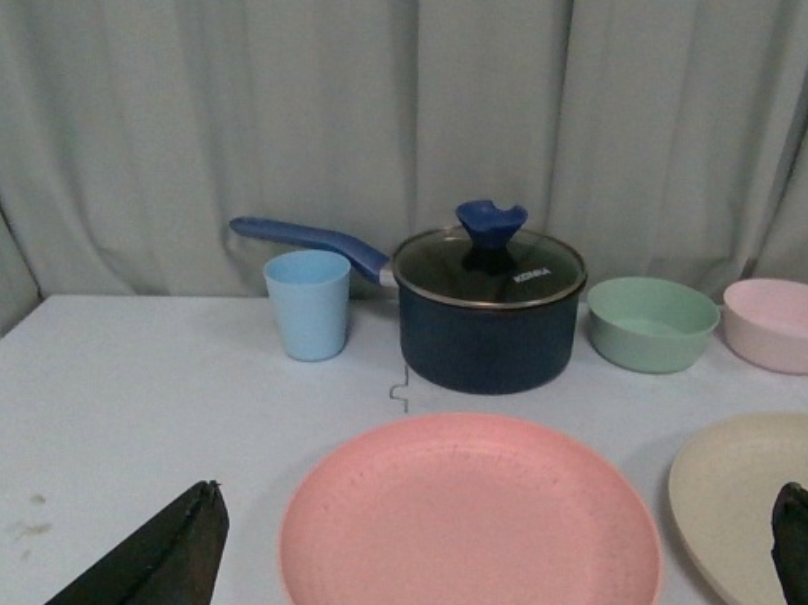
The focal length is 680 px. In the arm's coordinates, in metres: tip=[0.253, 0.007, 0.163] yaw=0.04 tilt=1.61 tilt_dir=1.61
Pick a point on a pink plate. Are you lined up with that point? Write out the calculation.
Pink plate: pixel (469, 556)
Spot straight below the gripper: below the picture
Error right in the picture ≈ 0.028 m
Error up in the picture ≈ 0.236 m
Picture right, in the arm's axes = (cos(yaw), sin(yaw)) = (cos(0.04), sin(0.04)) = (0.999, 0.040)
Picture up, in the arm's axes = (-sin(yaw), cos(yaw)) = (-0.040, 0.999)
Move = error right × picture right + error up × picture up = 0.028 × (0.999, 0.040) + 0.236 × (-0.040, 0.999) = (0.019, 0.237) m
Goal = tip + move = (0.253, 0.007) + (0.019, 0.237) = (0.272, 0.244) m
Length of the move = √(0.019² + 0.237²) = 0.238 m
Lined up (within 0.02 m)? 0.238 ≥ 0.02, so no
